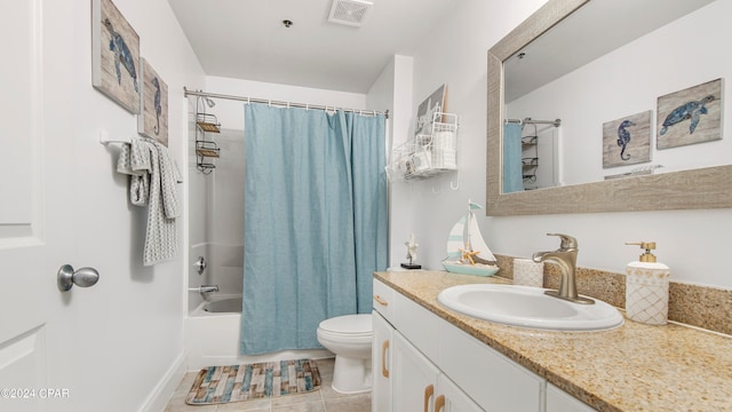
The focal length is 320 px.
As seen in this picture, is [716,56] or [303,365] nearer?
[716,56]

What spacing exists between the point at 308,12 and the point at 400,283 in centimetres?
170

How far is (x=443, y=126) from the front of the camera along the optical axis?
182 centimetres

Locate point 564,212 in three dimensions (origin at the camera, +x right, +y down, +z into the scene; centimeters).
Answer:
(69, 2, 112)

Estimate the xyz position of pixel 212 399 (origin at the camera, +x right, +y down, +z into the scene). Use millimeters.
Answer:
(-879, 1107, 1841)

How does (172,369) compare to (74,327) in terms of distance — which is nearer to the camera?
(74,327)

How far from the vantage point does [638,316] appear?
796 mm

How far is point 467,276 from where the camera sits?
143 cm

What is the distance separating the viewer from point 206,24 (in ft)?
6.88

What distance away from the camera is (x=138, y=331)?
1.53m

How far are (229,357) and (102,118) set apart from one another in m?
1.73

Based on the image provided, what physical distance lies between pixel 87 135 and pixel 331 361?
2.00 metres

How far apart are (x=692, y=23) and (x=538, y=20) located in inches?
21.5

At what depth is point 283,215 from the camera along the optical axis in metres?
2.31

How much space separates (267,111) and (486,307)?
194cm

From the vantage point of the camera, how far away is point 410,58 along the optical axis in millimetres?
2443

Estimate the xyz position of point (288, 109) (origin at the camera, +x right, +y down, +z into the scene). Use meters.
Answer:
(-0.57, -0.71, 2.36)

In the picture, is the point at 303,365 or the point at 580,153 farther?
the point at 303,365

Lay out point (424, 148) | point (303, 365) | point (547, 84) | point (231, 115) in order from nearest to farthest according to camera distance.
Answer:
point (547, 84) → point (424, 148) → point (303, 365) → point (231, 115)

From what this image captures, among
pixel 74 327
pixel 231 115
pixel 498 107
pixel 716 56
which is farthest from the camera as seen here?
pixel 231 115

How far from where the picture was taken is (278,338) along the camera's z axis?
7.50ft

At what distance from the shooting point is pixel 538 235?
1.25 metres

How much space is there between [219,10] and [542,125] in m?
1.93
